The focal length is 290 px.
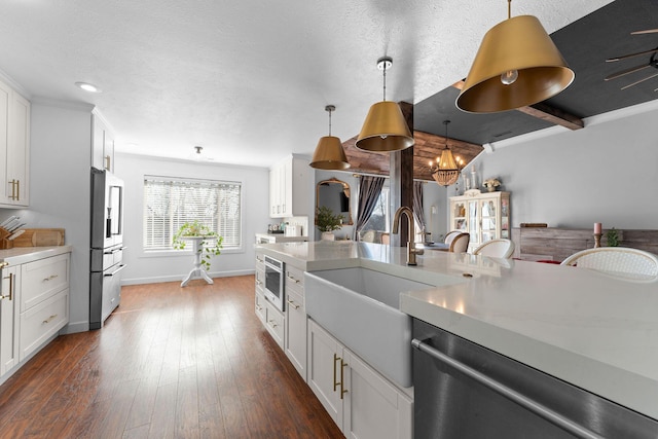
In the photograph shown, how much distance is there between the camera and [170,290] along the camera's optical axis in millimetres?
4695

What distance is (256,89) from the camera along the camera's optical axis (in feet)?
8.76

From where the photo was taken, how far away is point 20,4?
1607 millimetres

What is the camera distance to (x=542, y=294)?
919mm

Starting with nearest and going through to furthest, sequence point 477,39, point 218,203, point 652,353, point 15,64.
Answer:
point 652,353 → point 477,39 → point 15,64 → point 218,203

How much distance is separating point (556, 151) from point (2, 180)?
289 inches

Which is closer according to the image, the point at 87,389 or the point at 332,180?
the point at 87,389

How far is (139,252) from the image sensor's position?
5.18 meters

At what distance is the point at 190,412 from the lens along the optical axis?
171 centimetres

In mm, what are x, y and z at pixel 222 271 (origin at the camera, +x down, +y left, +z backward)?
(1066, 2163, -5801)

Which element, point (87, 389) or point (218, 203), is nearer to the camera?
point (87, 389)

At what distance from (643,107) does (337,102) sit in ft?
15.0

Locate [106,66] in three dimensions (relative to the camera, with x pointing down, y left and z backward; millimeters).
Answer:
(-1206, 1752, -2246)

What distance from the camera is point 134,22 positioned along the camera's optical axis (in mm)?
1740

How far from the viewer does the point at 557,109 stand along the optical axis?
422 centimetres

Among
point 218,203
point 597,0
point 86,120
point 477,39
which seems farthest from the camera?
point 218,203

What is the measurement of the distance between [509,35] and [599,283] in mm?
960

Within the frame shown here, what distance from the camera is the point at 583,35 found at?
2367mm

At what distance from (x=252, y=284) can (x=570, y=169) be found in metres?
5.86

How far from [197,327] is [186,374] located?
99 cm

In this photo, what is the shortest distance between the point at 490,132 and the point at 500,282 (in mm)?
4917

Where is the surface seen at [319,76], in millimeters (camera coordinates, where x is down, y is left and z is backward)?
(-1201, 82, -2398)

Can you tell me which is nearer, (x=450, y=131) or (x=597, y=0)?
(x=597, y=0)
